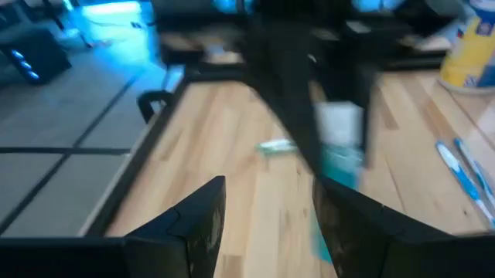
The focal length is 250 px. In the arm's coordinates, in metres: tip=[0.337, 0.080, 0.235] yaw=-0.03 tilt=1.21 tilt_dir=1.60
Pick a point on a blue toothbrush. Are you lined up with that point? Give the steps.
Blue toothbrush: pixel (451, 161)
Where the gripper would land if it went straight down: below the picture
Gap right in the picture ≈ 0.279 m
Gap up in the picture ≈ 0.210 m
Picture right, in the arm's axes = (cos(yaw), sin(yaw)) = (cos(-0.03), sin(-0.03)) = (1.000, -0.030)
Picture up, in the arm's axes = (-sin(yaw), cos(yaw)) = (0.030, 1.000)
Move = gap right × picture right + gap up × picture up = 0.279 × (1.000, -0.030) + 0.210 × (0.030, 1.000) = (0.285, 0.202) m
New position = tip + move = (0.337, 0.080) + (0.285, 0.202) = (0.622, 0.282) m
Length of the move = √(0.285² + 0.202²) = 0.349 m
Lined up (within 0.02 m)? 0.349 ≥ 0.02, so no
